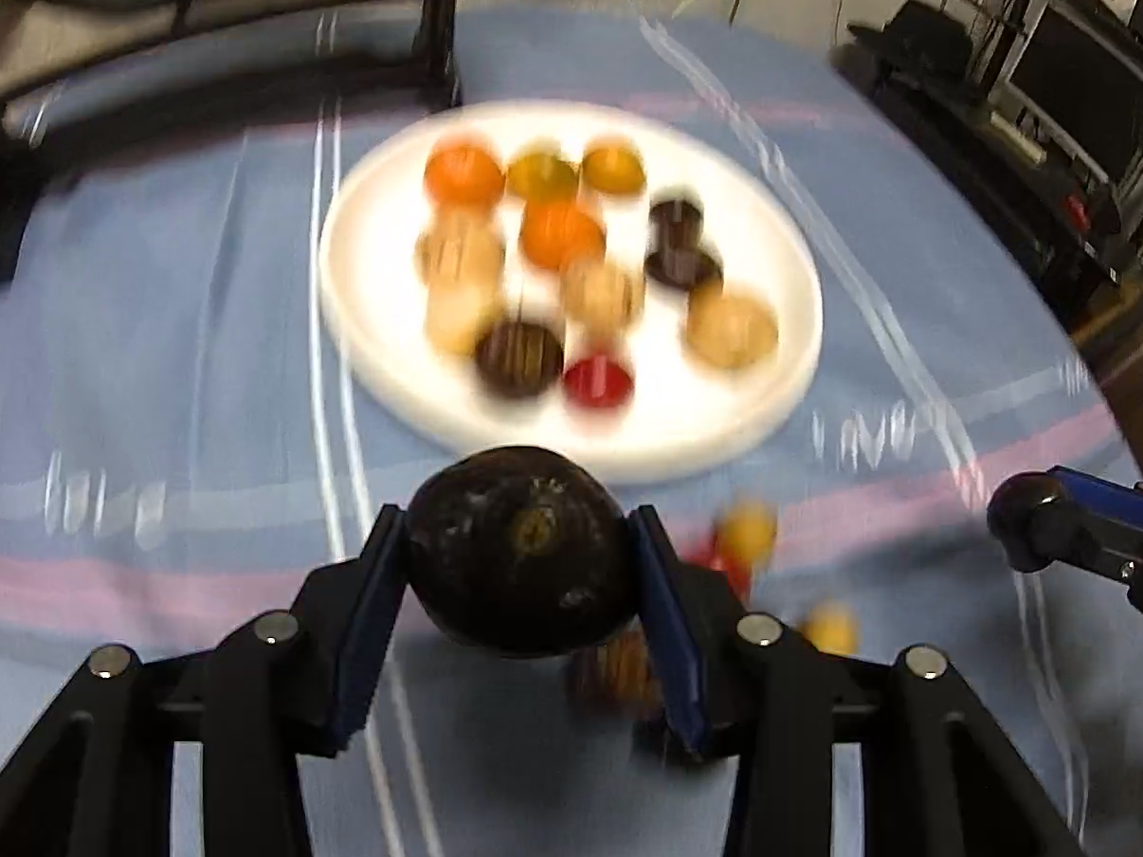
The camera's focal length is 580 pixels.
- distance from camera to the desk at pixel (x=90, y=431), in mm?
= 223
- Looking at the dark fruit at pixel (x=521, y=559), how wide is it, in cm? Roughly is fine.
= 4
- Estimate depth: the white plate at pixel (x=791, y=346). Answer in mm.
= 260
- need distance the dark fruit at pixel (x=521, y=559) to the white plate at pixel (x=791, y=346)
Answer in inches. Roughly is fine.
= 8
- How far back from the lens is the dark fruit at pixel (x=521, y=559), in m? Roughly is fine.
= 0.10
